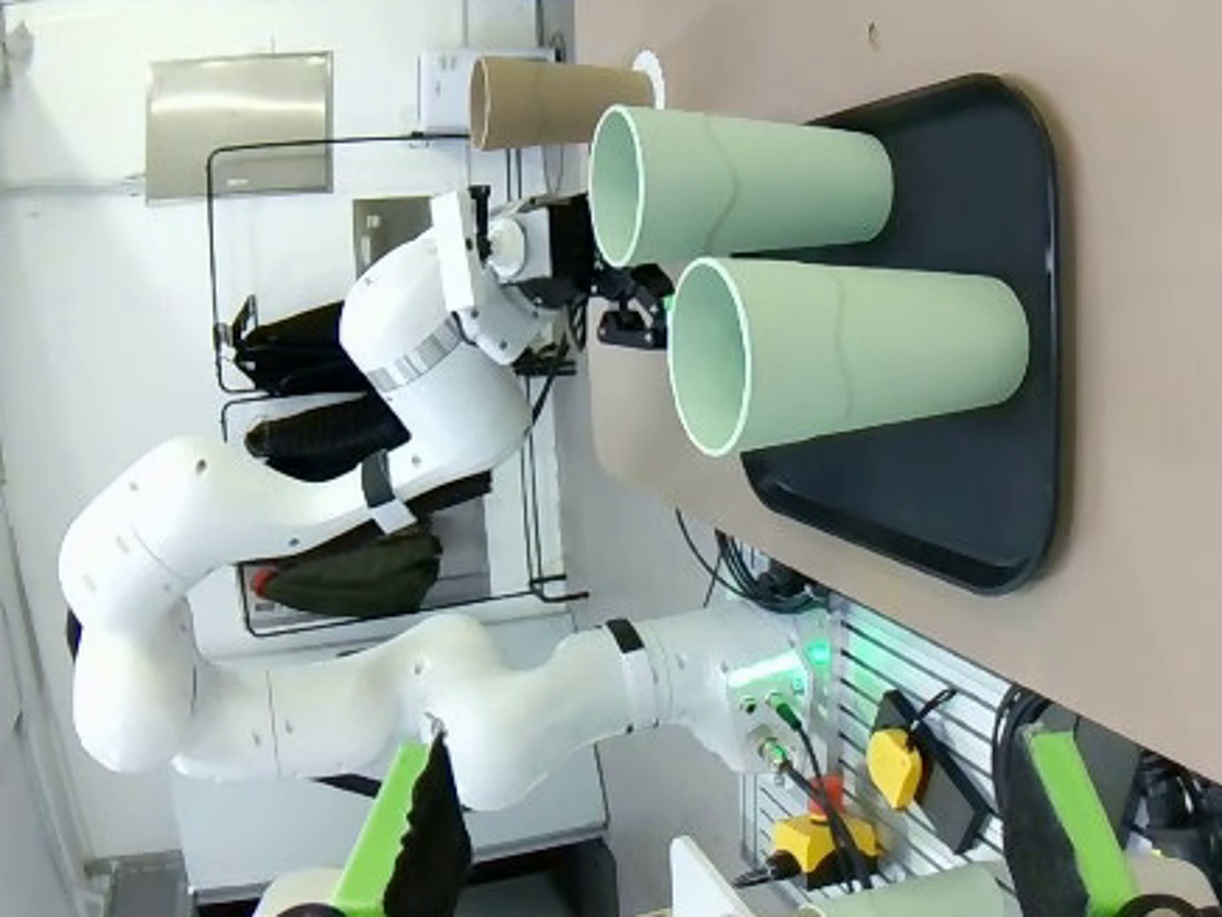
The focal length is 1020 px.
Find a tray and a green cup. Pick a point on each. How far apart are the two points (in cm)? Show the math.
Tray: pixel (943, 494), depth ~ 56.0 cm
Green cup: pixel (788, 349), depth ~ 41.0 cm
Offset in the image plane ~ 11.7 cm
Depth offset = 56.0 - 41.0 = 15.0 cm
Straight-line distance = sqrt(offset in the image plane**2 + depth offset**2) = sqrt(11.7**2 + 15.0**2) = 19.0 cm
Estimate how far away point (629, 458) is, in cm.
104.9
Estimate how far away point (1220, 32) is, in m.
0.340
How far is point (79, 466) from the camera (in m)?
3.708
